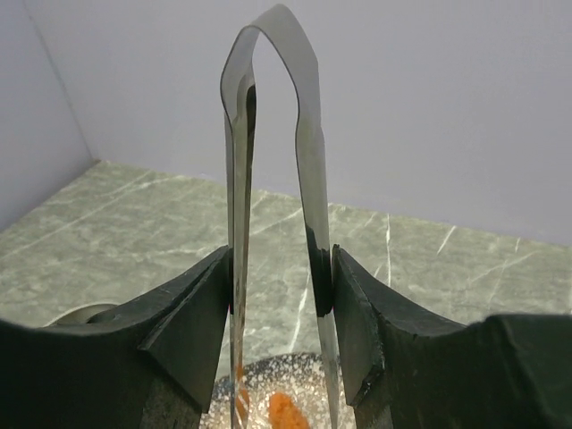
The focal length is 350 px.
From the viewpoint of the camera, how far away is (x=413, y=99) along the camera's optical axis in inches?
16.40

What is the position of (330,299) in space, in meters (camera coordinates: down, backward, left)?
(0.030, -0.122, -0.013)

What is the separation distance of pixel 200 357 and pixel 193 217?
44.2cm

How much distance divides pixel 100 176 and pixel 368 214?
0.47 m

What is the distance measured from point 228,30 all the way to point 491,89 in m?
0.32

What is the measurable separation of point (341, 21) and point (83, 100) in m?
0.47

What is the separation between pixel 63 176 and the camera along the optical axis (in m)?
0.63

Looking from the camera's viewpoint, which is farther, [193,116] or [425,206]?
[193,116]

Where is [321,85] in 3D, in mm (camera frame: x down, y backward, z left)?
(-162, -445, -36)

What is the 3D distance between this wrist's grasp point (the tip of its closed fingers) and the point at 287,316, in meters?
0.26

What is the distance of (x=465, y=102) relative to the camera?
0.40 meters

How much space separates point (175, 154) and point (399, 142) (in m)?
0.37

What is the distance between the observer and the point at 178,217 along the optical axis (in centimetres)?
52.6

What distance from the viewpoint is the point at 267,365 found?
327 mm

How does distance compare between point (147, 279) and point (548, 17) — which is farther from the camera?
point (147, 279)

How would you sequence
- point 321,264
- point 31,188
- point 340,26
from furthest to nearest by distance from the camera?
point 31,188 > point 340,26 > point 321,264

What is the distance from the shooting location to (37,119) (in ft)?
1.87

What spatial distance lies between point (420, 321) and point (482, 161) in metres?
0.42

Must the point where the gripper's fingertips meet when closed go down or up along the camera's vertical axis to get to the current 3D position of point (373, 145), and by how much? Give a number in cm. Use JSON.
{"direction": "up", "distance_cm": 10.9}

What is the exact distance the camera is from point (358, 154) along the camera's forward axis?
1.589 ft

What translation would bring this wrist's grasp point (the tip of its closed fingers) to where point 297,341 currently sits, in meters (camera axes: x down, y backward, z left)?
(0.115, -0.214, -0.010)

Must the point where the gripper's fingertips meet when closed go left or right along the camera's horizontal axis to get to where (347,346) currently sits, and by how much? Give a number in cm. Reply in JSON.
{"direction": "right", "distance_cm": 2.1}

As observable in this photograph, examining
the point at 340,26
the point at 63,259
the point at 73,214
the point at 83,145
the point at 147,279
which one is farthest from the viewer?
the point at 83,145

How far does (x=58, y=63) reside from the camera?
1.881ft

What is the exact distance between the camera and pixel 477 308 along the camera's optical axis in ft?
1.26

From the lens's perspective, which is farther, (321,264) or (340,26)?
(340,26)

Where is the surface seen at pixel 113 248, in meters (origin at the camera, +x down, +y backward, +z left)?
(0.050, -0.479, 0.245)
